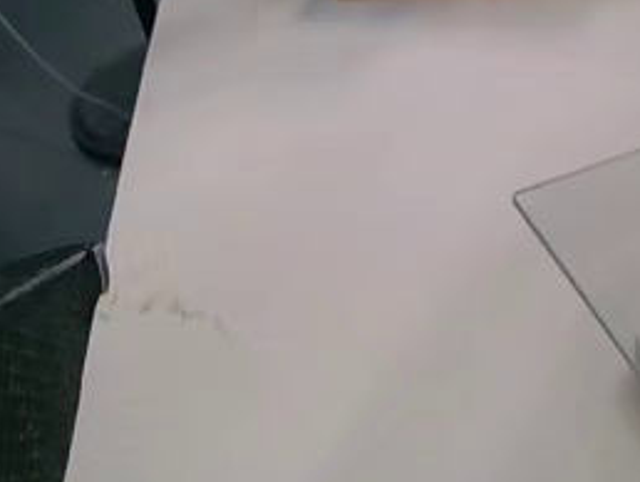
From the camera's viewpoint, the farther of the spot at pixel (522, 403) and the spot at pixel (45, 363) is the spot at pixel (522, 403).
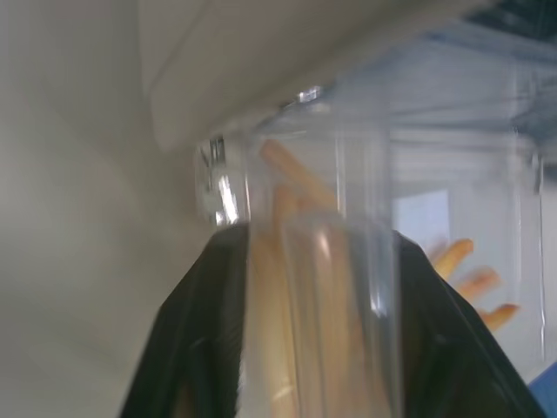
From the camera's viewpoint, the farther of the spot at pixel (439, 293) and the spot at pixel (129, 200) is the spot at pixel (129, 200).
